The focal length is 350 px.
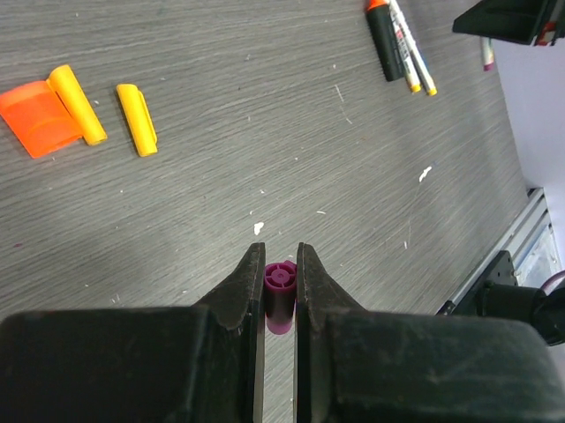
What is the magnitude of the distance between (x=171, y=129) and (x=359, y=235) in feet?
0.63

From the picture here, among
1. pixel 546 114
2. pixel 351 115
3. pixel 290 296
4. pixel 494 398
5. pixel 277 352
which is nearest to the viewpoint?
pixel 494 398

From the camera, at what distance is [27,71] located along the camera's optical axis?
0.18m

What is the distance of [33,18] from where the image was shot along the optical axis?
18.2 centimetres

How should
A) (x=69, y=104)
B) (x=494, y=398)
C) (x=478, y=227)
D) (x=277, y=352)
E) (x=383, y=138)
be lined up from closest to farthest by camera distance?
1. (x=494, y=398)
2. (x=69, y=104)
3. (x=277, y=352)
4. (x=383, y=138)
5. (x=478, y=227)

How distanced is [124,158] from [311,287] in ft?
0.52

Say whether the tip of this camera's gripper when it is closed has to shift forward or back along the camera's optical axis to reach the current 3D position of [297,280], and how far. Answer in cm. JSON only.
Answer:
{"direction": "back", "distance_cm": 4.7}

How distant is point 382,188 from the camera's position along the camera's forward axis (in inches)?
13.70

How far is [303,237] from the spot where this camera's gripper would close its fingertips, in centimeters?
13.4

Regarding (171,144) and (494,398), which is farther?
(171,144)

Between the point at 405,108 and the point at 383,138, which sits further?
the point at 405,108

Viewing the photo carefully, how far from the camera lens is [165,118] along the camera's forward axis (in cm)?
22.1

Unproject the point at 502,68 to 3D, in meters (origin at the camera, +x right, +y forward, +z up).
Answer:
(0.357, 0.555, 0.235)

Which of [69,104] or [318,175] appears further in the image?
[318,175]

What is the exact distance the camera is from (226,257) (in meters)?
0.24

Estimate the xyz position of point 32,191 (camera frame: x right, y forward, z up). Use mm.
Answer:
(-130, 177, 11)

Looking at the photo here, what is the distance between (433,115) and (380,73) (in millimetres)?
104

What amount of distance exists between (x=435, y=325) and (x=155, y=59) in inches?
9.29

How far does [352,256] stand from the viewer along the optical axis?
0.32m

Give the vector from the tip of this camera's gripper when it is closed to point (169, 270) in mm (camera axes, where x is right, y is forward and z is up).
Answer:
(-69, 67, -19)

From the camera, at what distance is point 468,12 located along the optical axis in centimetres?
35.2

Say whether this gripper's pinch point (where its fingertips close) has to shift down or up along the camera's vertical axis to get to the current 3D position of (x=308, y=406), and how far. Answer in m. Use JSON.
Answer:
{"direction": "down", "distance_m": 0.026}

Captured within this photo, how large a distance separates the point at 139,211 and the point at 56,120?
0.06 metres

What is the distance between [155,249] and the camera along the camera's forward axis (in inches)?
8.37

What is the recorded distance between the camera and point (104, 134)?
0.19 metres

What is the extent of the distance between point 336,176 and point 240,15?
0.15m

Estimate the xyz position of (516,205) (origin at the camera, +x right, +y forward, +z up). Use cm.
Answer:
(37.8, 55.2, 1.1)
